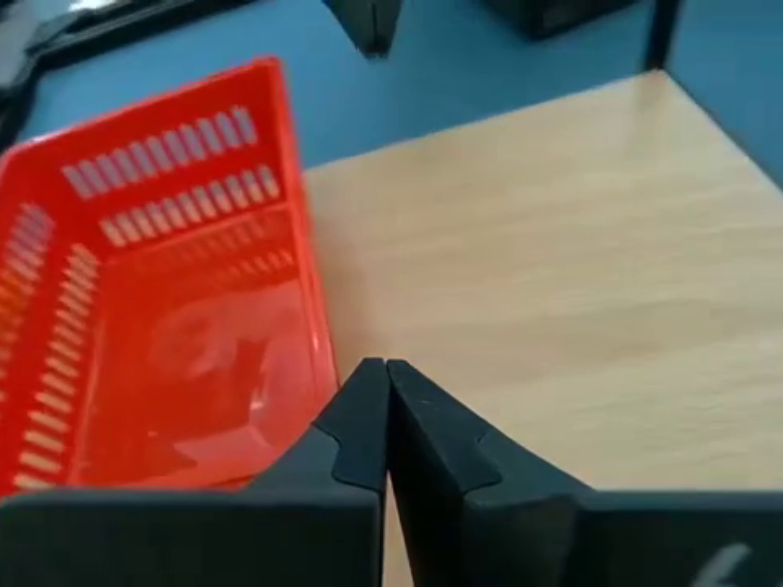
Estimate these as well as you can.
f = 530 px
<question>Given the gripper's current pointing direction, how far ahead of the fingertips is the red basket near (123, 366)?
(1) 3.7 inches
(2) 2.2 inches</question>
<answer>1</answer>
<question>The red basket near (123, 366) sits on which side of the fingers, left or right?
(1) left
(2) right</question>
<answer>1</answer>
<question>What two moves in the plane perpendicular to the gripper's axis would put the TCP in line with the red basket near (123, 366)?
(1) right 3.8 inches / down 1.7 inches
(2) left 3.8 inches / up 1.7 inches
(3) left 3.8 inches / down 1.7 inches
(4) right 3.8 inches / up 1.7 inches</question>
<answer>3</answer>
